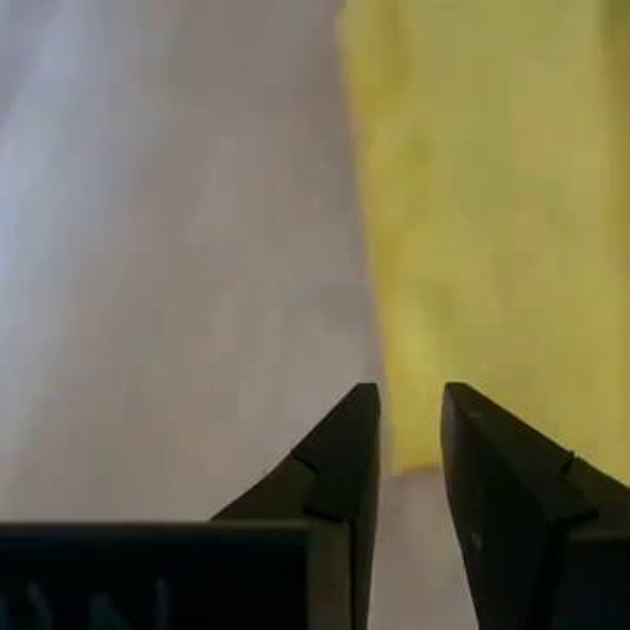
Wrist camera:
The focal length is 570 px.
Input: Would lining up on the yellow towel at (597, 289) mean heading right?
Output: Yes
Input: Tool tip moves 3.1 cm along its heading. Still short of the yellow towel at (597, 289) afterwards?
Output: Yes
